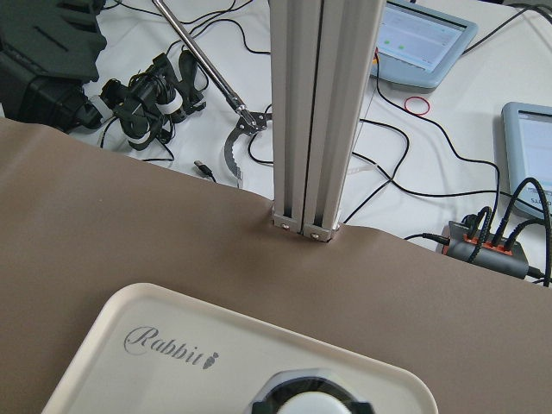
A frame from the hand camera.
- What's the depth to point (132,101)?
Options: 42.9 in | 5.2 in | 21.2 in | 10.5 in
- 21.2 in
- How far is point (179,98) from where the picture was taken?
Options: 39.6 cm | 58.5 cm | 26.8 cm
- 58.5 cm
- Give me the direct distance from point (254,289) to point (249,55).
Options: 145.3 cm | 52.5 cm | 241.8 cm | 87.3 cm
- 52.5 cm
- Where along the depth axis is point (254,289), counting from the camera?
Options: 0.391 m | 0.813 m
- 0.391 m
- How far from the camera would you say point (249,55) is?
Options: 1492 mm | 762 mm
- 762 mm
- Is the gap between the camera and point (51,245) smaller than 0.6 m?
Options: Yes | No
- Yes
